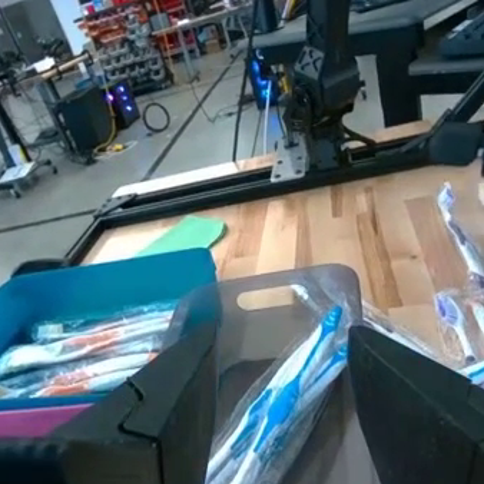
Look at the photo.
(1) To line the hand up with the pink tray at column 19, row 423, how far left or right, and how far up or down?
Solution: 6.7 inches to the left, then 6.6 inches down
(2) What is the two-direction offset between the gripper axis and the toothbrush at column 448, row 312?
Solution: 6.1 inches to the right, then 4.4 inches down
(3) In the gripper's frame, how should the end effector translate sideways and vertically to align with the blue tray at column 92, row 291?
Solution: 6.9 inches to the left, then 5.8 inches down
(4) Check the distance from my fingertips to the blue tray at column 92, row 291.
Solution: roughly 17.0 inches
